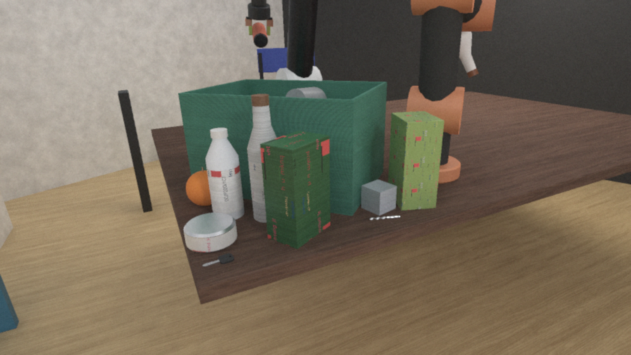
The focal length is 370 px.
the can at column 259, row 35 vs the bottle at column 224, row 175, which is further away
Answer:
can
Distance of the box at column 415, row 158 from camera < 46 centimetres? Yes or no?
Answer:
no
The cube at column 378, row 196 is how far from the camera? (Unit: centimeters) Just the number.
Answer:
69.4
